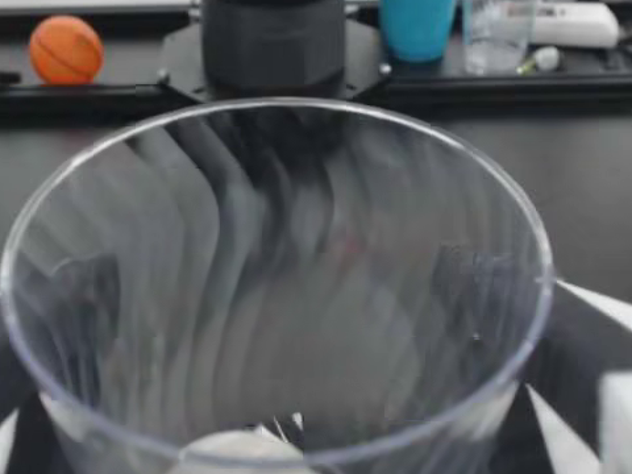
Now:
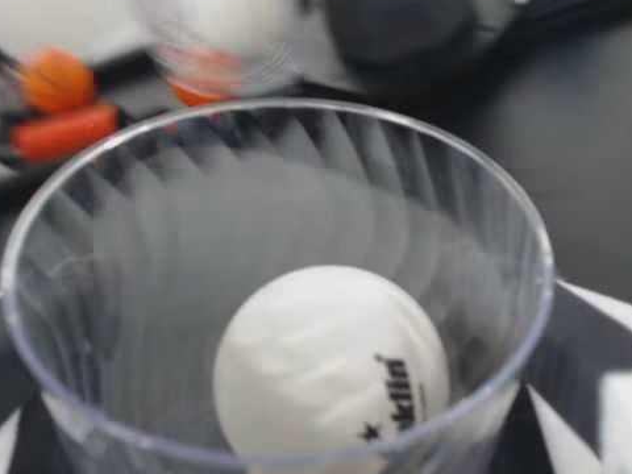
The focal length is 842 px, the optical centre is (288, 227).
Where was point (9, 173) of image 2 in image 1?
out of view
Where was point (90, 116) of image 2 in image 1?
out of view
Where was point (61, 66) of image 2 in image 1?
out of view
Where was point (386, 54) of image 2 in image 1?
[251, 83]
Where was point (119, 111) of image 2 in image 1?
out of view
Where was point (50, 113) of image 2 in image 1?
out of view
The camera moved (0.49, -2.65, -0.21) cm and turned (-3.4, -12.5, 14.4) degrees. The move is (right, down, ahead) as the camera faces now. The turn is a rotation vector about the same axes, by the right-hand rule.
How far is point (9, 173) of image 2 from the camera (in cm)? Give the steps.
In image 1: out of view, so can't triangulate
Depth by eye: about 79.2 cm
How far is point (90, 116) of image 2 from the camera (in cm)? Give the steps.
In image 1: out of view, so can't triangulate
Depth by eye: about 78.1 cm
